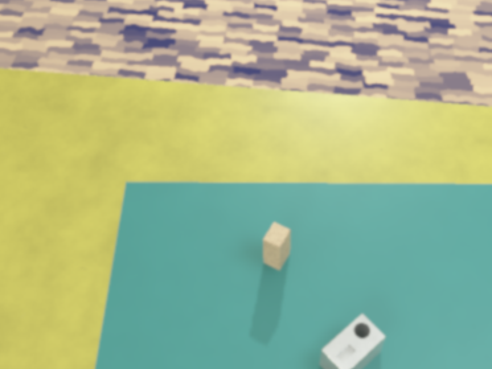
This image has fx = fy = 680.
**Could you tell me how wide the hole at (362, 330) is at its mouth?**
0.7in

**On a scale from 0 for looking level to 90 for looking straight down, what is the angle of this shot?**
56°

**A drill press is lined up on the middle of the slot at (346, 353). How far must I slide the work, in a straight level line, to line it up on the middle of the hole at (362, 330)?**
1.3in

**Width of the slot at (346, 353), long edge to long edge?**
0.4in

